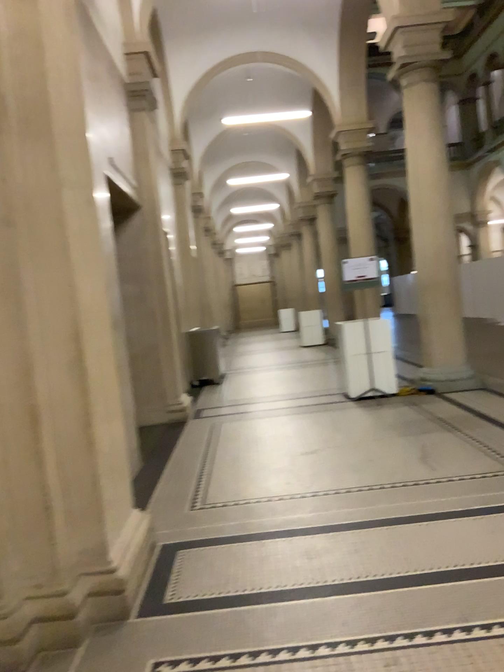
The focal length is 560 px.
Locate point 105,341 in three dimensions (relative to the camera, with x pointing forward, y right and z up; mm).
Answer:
(3047, -801, -39)

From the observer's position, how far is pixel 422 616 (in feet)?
7.78

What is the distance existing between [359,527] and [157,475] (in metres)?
2.04

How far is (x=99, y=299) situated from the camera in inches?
117

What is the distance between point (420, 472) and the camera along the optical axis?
4.14 meters

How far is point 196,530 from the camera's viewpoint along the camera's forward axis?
3.52 meters

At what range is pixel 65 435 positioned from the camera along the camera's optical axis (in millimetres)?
2637

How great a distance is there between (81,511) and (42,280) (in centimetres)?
112

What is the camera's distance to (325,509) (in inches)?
144

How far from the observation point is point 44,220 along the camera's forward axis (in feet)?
8.66

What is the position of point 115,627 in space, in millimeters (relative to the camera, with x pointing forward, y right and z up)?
(2561, -626, -1335)

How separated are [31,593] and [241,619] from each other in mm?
920

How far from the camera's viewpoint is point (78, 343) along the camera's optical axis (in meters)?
2.67

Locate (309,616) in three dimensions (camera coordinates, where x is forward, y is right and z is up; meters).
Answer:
(2.45, 0.25, -1.23)

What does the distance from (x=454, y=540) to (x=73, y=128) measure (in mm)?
2945

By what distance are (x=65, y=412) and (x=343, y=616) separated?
1.54m

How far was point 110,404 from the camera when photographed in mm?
3043

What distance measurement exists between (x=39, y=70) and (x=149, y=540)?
105 inches
